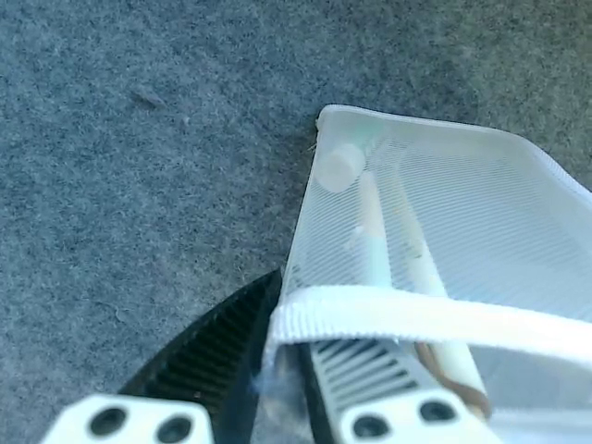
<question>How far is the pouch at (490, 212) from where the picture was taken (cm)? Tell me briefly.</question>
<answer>It's about 27.6 centimetres away.</answer>
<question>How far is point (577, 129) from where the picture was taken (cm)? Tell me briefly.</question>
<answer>It's about 30.3 centimetres away.</answer>
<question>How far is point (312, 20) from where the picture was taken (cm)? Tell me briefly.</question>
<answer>It's about 27.6 centimetres away.</answer>
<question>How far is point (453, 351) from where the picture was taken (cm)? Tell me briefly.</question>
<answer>It's about 11.5 centimetres away.</answer>
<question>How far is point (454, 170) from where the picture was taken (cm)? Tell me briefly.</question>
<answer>It's about 27.7 centimetres away.</answer>
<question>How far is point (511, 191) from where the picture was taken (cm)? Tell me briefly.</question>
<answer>It's about 28.0 centimetres away.</answer>
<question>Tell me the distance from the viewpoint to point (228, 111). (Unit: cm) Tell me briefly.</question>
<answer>Roughly 27.1 centimetres from the viewpoint.</answer>
